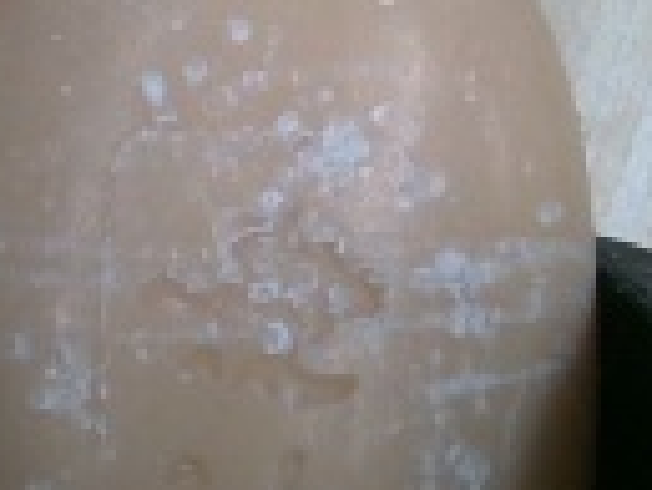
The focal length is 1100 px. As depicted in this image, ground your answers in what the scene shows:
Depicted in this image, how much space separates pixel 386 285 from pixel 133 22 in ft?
0.083

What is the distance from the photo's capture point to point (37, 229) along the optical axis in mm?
74

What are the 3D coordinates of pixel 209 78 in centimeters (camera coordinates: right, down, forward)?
(-0.8, -1.1, 7.5)

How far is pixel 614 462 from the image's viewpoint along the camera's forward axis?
0.304 ft

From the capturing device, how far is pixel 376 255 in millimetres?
76

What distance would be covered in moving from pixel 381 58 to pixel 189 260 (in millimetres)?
19

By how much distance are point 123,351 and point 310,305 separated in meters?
0.013

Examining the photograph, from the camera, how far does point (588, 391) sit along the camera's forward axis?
0.089m

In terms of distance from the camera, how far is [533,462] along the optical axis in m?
0.083

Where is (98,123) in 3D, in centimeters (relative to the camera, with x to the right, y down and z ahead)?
(-1.6, -0.8, 7.5)

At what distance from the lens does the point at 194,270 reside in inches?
2.91

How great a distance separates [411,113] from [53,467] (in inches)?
1.37

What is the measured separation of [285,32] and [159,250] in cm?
1.7

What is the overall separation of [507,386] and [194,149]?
2.8 cm

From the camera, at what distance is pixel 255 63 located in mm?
76

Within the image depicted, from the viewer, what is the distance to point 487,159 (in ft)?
0.265

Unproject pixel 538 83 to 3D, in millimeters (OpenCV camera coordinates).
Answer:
(15, -12, 86)

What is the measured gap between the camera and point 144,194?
7.4 cm
